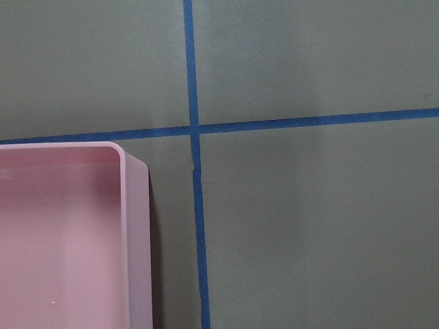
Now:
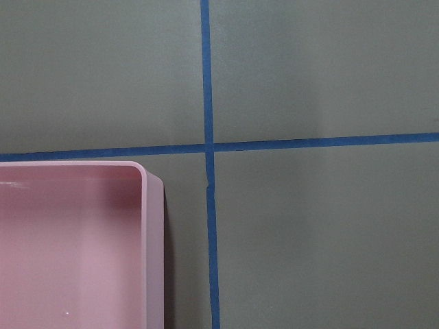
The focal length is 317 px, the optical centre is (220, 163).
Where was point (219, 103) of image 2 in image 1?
[204, 84]
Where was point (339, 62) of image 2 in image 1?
[327, 37]
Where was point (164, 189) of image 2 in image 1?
[149, 174]
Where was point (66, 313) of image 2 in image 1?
[53, 302]
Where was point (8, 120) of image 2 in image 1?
out of view
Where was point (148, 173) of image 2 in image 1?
[127, 155]
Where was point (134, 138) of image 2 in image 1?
[116, 122]
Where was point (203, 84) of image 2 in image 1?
[186, 64]
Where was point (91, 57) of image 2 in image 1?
[69, 38]
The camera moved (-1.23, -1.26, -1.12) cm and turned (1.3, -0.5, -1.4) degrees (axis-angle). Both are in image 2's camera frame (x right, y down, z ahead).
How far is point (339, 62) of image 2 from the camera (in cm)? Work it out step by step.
Same point in image 1: (327, 37)
Lens distortion: small
Corrected for the turn = (327, 37) rotated by (-1.3, 0.5, 1.4) degrees = (332, 48)
Parallax in y = 48 − 62 = -14 px
Pixels from centre = 48 − 163 = -115 px
Depth = (focal length × move down − pixels from centre × move ahead) / parallax = (317 × (-1.26) − (-115) × (-1.12)) / (-14) = (-399.42 − 128.8) / (-14) = -528.22 / (-14) = 37.7 cm
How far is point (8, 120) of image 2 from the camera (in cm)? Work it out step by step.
Same point in image 1: out of view, so can't triangulate
Depth ≈ 39.0 cm
